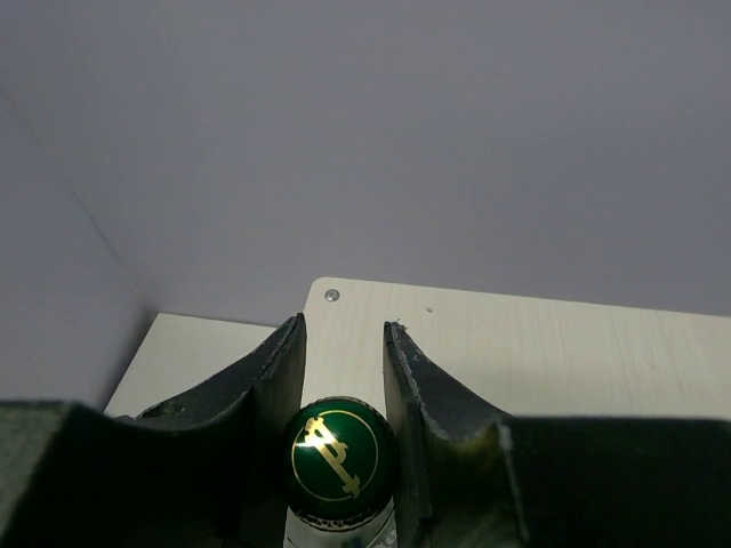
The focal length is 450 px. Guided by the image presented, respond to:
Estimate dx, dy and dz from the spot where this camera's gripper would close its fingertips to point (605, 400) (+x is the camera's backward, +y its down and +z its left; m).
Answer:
(-0.152, 0.066, -0.171)

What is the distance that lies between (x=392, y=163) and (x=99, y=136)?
13.33 inches

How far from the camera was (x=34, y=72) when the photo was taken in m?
0.459

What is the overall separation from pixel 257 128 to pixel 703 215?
1.566ft

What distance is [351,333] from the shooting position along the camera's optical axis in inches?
13.50

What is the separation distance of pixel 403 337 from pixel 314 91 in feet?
1.201

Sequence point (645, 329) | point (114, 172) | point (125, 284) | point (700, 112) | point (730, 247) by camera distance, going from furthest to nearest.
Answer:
point (125, 284), point (114, 172), point (730, 247), point (700, 112), point (645, 329)

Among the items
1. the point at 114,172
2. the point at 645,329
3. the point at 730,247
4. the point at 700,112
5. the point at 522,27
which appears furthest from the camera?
the point at 114,172

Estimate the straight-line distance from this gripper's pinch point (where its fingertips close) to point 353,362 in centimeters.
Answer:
18.3

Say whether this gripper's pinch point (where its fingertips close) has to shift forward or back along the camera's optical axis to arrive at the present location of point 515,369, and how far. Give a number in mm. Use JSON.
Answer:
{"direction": "forward", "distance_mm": 170}

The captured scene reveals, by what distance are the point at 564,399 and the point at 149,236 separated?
0.571 m

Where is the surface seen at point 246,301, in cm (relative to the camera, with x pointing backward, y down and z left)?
(-72.0, 4.0, 18.9)

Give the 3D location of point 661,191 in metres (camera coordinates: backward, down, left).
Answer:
(-0.450, -0.087, -0.303)

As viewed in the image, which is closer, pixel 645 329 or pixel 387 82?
pixel 645 329

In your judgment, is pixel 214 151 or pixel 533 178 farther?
pixel 214 151

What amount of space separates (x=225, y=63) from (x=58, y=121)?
23.2 cm

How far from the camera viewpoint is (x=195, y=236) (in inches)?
24.36

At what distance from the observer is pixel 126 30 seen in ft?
1.353

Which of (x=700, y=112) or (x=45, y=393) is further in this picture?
(x=45, y=393)

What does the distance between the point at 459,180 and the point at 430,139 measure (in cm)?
5.9

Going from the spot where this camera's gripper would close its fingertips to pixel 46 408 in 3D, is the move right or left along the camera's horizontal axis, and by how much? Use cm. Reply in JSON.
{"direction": "left", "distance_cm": 1.8}

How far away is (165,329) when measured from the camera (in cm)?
76.9

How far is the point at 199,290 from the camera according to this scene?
0.718m

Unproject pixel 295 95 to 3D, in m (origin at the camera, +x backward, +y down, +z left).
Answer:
(-0.435, -0.178, 0.067)

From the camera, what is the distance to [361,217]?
1.782 ft

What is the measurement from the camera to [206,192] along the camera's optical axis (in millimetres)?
551

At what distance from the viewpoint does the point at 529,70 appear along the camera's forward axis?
0.382 meters
